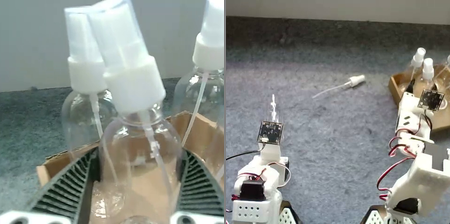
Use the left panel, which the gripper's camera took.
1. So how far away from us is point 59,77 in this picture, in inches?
It's roughly 13.8 inches from the lens.
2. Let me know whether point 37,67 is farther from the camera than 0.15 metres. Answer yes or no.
yes
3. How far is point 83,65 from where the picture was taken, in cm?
Approximately 9.8 centimetres.
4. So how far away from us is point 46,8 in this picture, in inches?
Maybe 11.6 inches.
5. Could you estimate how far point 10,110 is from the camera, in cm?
I'd say 29.7 centimetres.
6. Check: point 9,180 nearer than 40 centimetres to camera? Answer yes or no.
yes
